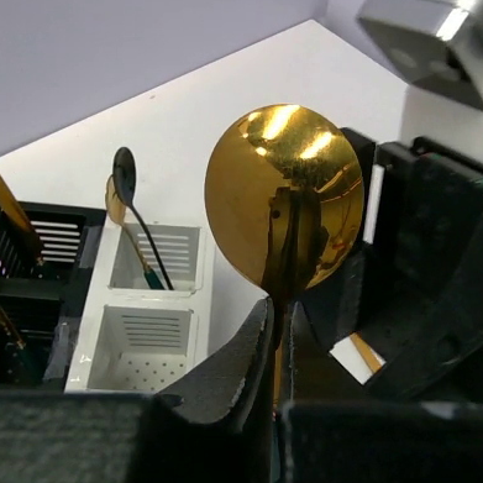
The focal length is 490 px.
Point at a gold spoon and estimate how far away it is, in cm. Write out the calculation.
Location: (284, 179)
Opposite edges: (240, 119), (329, 273)
Size in pixels = √((329 - 240)² + (273 - 119)²) = 178 px
Real size ≈ 4.6 cm
Distance from the camera = focal length · real size / size in pixels = 490 · 4.6 / 178 = 12.7 cm
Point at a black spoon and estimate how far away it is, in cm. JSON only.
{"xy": [125, 173], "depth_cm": 43.7}
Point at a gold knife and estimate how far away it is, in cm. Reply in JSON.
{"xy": [4, 198], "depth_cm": 44.1}
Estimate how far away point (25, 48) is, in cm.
57.4
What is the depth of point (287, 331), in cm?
11.5
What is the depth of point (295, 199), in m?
0.119
